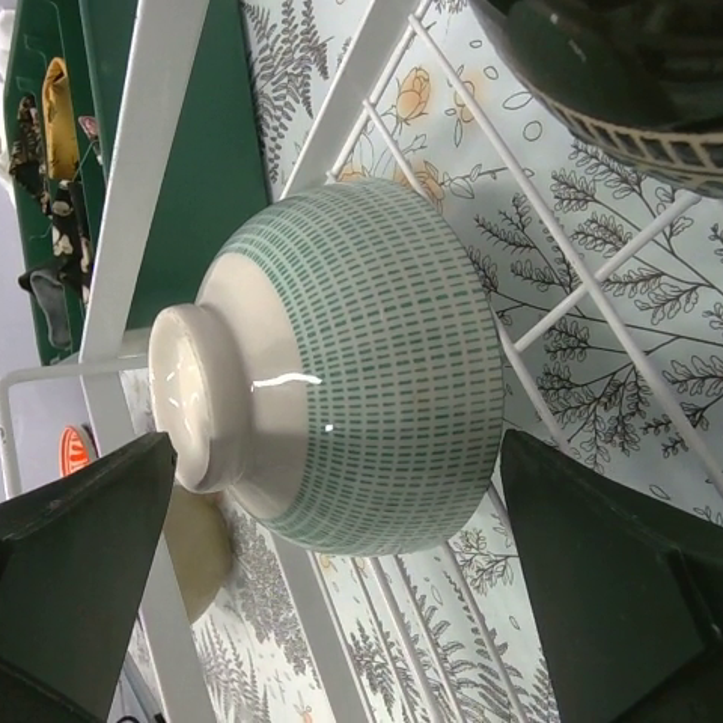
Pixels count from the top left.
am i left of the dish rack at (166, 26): no
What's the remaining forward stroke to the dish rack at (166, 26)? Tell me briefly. 57 mm more.
